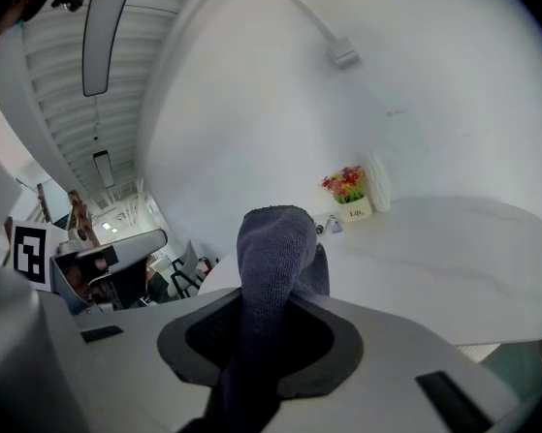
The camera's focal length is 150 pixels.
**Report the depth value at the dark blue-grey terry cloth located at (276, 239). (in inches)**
3.9 inches

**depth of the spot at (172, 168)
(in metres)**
1.313 metres

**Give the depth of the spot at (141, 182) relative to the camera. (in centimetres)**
241.3 centimetres

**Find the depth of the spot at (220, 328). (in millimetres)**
68 millimetres

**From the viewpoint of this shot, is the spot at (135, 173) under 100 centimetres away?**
no

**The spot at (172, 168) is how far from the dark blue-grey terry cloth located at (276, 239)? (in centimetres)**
167.9 centimetres

